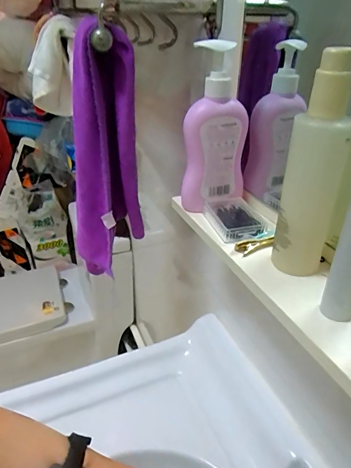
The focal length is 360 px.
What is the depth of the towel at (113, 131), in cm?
56.0
